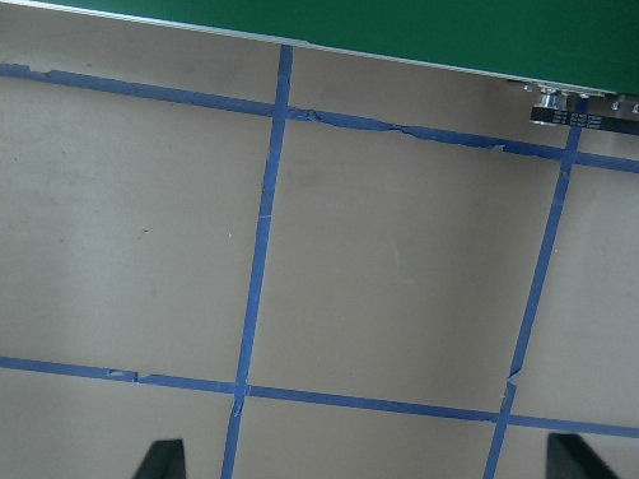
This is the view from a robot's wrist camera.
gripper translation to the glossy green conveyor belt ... right by 17.0 centimetres, up by 18.5 centimetres, forward by 24.2 centimetres
